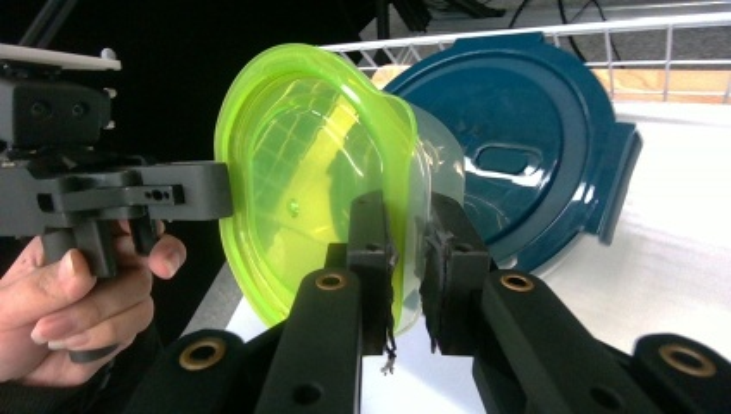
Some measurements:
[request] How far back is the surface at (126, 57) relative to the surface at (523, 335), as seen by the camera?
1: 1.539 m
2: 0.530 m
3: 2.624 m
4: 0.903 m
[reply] 4
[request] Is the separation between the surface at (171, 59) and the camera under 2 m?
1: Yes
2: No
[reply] 1
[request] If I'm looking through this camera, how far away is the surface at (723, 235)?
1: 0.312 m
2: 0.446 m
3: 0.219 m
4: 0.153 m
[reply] 1
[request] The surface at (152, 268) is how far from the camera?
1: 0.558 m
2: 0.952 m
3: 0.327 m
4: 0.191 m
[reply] 4
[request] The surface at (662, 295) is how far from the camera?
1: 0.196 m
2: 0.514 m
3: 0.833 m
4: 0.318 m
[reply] 4
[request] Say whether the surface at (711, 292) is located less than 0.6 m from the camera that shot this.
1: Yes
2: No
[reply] 1
